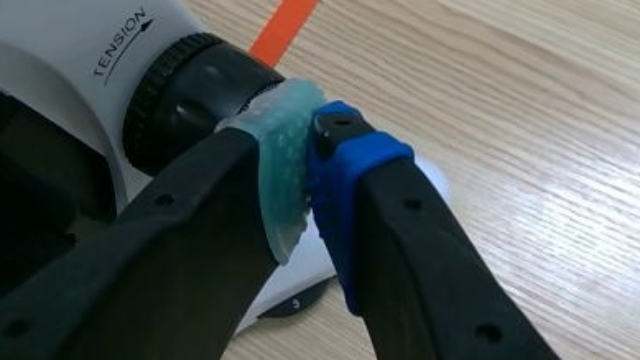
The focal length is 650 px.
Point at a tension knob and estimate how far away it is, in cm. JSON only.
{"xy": [188, 101], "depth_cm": 20.5}
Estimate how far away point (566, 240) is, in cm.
33.3
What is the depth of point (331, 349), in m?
0.32
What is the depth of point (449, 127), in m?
0.36
